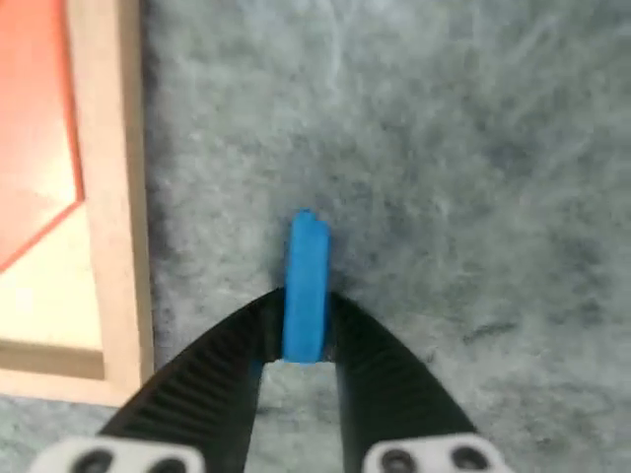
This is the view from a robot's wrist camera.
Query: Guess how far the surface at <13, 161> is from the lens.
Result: About 91 millimeters.
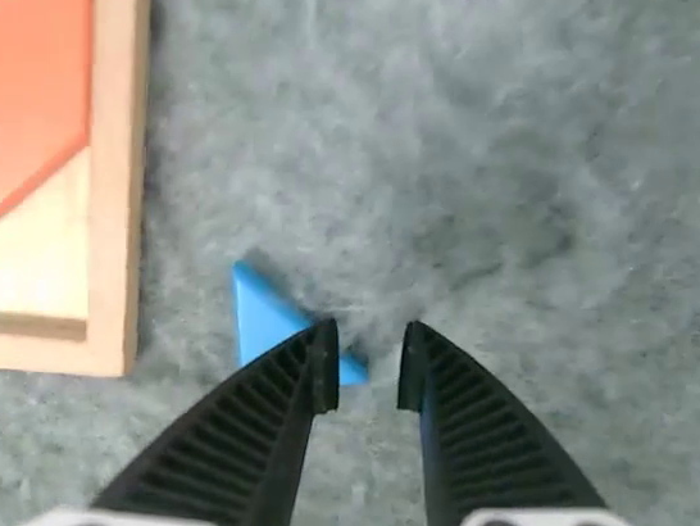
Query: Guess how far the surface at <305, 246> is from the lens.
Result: About 158 millimeters.
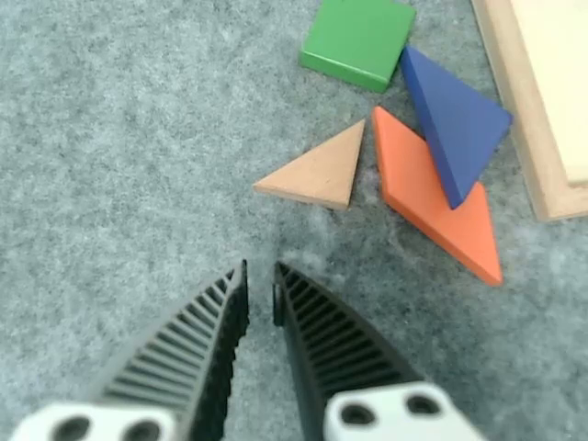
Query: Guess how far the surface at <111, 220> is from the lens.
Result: About 160 millimeters.
